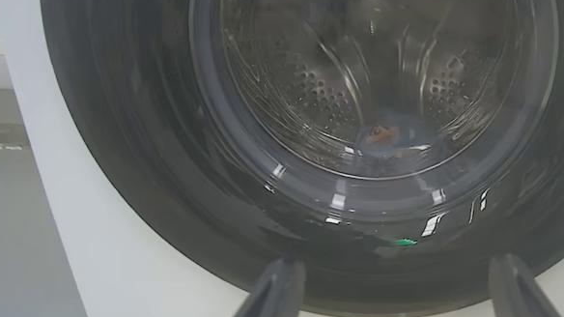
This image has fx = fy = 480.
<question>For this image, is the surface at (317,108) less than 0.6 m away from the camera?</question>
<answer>yes</answer>
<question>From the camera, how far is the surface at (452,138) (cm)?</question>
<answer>about 41.3 cm</answer>
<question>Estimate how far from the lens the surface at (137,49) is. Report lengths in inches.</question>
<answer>about 15.5 in</answer>
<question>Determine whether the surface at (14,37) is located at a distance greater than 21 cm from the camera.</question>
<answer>yes</answer>
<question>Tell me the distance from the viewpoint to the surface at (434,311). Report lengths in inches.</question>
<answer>about 16.6 in</answer>
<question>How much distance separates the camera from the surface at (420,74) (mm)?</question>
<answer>about 400 mm</answer>
